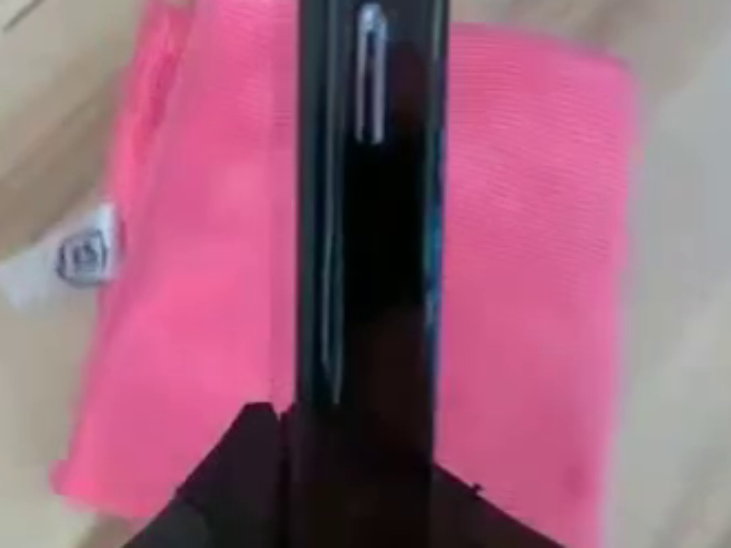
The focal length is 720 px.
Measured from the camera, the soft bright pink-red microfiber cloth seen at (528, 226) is 22 centimetres away.
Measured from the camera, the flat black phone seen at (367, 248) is 6 centimetres away.
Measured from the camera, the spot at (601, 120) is 23 centimetres away.
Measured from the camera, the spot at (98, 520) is 19 centimetres away.
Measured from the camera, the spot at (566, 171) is 22 centimetres away.
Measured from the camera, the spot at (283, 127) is 21 centimetres away.
